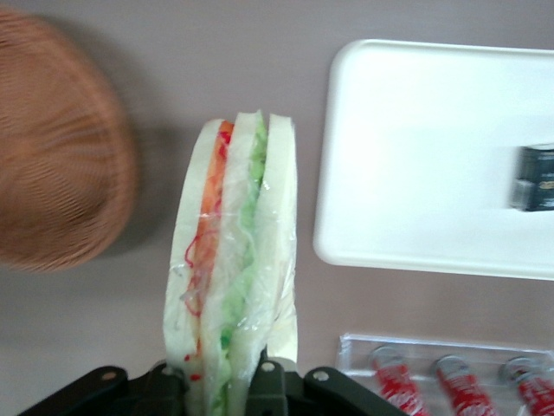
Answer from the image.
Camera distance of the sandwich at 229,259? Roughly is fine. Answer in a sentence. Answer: From the lens, the sandwich at 229,259 is about 12 centimetres away.
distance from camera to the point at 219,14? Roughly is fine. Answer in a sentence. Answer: The point at 219,14 appears at a camera distance of 35 centimetres.
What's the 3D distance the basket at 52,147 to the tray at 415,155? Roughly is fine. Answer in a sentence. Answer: In the real scene, the basket at 52,147 and the tray at 415,155 are separated by 43 centimetres, point to point.
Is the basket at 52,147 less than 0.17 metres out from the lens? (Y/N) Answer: N
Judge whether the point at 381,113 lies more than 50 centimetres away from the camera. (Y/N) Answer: N
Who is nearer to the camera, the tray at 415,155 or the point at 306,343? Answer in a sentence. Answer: Of the tray at 415,155 and the point at 306,343, the lower depth value goes to the tray at 415,155.
